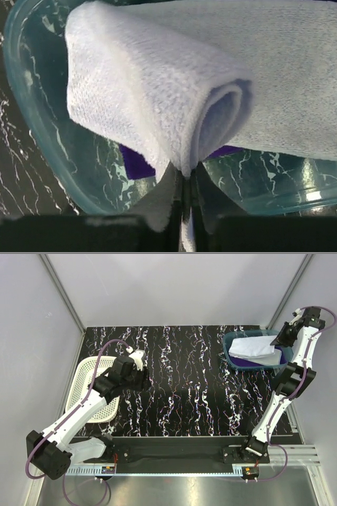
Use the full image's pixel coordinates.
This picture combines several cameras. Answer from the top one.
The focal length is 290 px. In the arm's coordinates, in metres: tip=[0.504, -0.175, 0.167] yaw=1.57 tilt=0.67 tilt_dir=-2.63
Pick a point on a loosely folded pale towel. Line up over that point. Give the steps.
Loosely folded pale towel: at (275, 72)
Going straight down, the gripper lands at: (245, 101)
Error right in the image ≈ 0.033 m
Error up in the image ≈ 0.038 m
Image right, in the arm's axes = (cos(yaw), sin(yaw)) = (cos(1.57), sin(1.57)) = (0.001, 1.000)
Image up, in the arm's axes = (-sin(yaw), cos(yaw)) = (-1.000, 0.001)
Move = error right * image right + error up * image up = 0.033 * (0.001, 1.000) + 0.038 * (-1.000, 0.001) = (-0.038, 0.033) m
Goal = tip + move = (0.504, -0.175) + (-0.038, 0.033) = (0.466, -0.142) m
Distance to move = sqrt((-0.038)^2 + 0.033^2) = 0.050 m
Already lined up (within 0.02 m)? 0.050 >= 0.02, so no
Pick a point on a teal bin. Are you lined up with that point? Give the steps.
Teal bin: at (24, 79)
Going straight down, the gripper lands at: (245, 101)
Error right in the image ≈ -0.217 m
Error up in the image ≈ 0.024 m
Image right, in the arm's axes = (cos(yaw), sin(yaw)) = (cos(1.57), sin(1.57)) = (0.001, 1.000)
Image up, in the arm's axes = (-sin(yaw), cos(yaw)) = (-1.000, 0.001)
Move = error right * image right + error up * image up = -0.217 * (0.001, 1.000) + 0.024 * (-1.000, 0.001) = (-0.024, -0.217) m
Goal = tip + move = (0.504, -0.175) + (-0.024, -0.217) = (0.480, -0.392) m
Distance to move = sqrt((-0.024)^2 + (-0.217)^2) = 0.218 m
Lined up (within 0.02 m)? 0.218 >= 0.02, so no
